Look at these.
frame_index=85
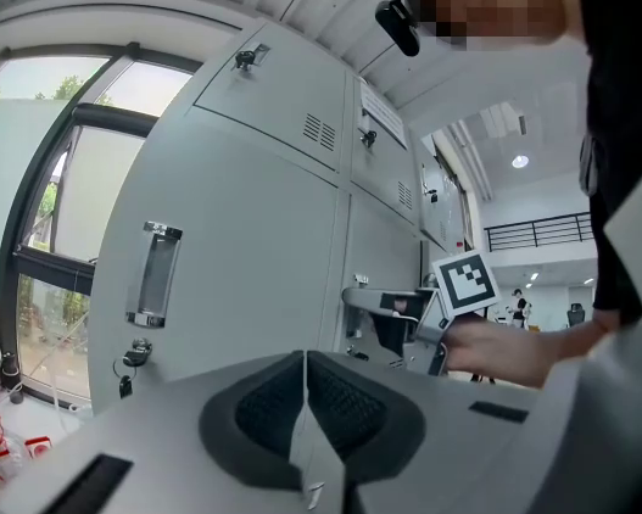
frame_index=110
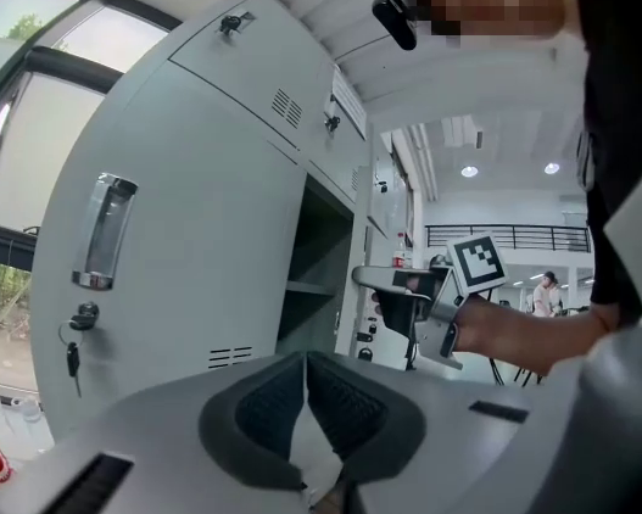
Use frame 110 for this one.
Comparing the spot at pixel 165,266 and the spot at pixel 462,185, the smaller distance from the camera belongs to the spot at pixel 165,266.
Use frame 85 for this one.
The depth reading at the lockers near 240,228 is 209 millimeters.
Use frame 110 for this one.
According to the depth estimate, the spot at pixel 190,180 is 173 millimeters from the camera.
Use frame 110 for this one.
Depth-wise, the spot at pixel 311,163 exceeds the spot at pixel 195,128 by 184 millimeters.
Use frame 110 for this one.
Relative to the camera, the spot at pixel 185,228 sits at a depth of 172 millimeters.
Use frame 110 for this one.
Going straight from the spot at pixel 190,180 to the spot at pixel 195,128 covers 71 millimeters.
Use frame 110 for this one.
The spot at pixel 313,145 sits 359 millimeters from the camera.
